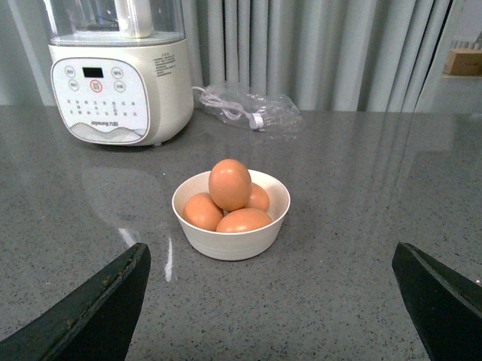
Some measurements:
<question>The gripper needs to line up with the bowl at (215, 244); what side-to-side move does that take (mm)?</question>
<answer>32mm to the left</answer>
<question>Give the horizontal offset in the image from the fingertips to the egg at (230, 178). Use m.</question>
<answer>0.019m to the left</answer>
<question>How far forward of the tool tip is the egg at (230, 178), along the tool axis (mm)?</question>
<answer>around 170mm</answer>
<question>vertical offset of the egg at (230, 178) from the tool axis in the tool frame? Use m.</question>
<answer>0.066m down</answer>
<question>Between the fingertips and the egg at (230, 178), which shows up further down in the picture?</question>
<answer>the fingertips</answer>
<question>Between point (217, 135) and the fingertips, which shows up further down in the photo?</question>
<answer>the fingertips</answer>
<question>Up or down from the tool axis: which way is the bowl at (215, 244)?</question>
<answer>down</answer>
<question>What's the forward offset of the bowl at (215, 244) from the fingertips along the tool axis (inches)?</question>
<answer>around 5.2in</answer>
